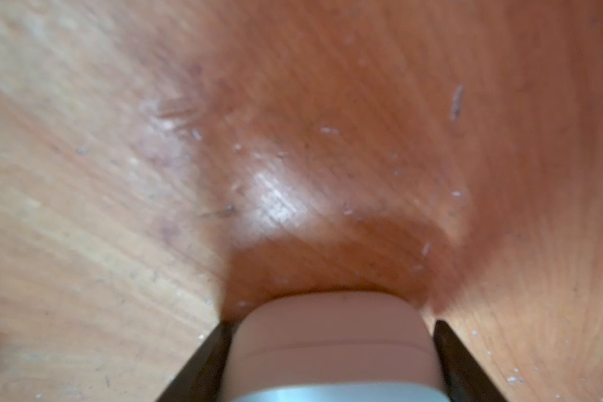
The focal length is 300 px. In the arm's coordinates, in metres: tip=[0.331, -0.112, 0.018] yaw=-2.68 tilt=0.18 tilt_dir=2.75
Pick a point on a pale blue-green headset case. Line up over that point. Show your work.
Pale blue-green headset case: pixel (332, 352)
Going straight down, the gripper lands at: (330, 337)
Gap right in the picture ≈ -0.002 m
Gap up in the picture ≈ 0.023 m (measured in the arm's xy plane; from this camera angle, the point appears below the landing spot)
Picture right, in the arm's axes = (cos(yaw), sin(yaw)) = (cos(-2.68), sin(-2.68)) = (-0.895, -0.445)
Picture up, in the arm's axes = (-sin(yaw), cos(yaw)) = (0.445, -0.895)
Move = gap right × picture right + gap up × picture up = -0.002 × (-0.895, -0.445) + 0.023 × (0.445, -0.895) = (0.012, -0.020) m
New position = tip + move = (0.331, -0.112) + (0.012, -0.020) = (0.343, -0.132) m
Distance to move = √(0.012² + (-0.020)²) = 0.023 m
Already lined up (within 0.02 m)? 0.023 ≥ 0.02, so no
